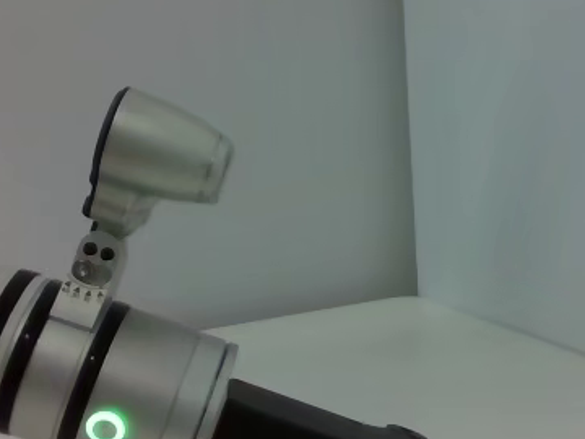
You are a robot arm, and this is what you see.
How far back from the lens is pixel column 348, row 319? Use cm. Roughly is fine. 84 cm
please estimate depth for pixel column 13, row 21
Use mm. 727 mm
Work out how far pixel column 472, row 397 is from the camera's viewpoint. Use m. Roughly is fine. 0.65 m
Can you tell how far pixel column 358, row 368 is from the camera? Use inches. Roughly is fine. 28 in
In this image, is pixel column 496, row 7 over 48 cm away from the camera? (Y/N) Y
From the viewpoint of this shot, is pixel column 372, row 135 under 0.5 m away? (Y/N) N
